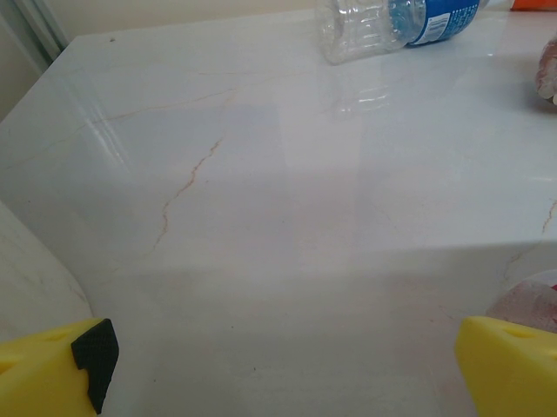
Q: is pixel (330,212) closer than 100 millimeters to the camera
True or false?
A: False
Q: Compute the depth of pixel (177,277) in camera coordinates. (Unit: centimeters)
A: About 17.9 centimeters
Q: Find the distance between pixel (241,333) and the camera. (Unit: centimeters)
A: About 15.7 centimeters
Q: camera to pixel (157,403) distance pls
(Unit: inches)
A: About 5.6 inches
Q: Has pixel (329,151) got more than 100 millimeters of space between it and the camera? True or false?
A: True
